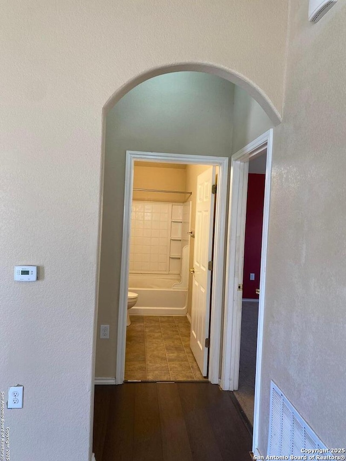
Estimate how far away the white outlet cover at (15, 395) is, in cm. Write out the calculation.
Endpoints: (15, 385), (14, 409)
Real span ≈ 12.1 cm
Apparent span = √((15 - 14)² + (409 - 385)²) = 24 px
Focal length ≈ 320 px
Distance from the camera = focal length · real span / apparent span = 320 · 12.1 / 24 = 161.3 cm
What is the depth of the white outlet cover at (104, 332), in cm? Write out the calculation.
Endpoints: (104, 324), (104, 339)
Real span ≈ 12.8 cm
Apparent span = 339 - 324 = 15 px
Distance from the camera = focal length · real span / apparent span = 320 · 12.8 / 15 = 273.1 cm
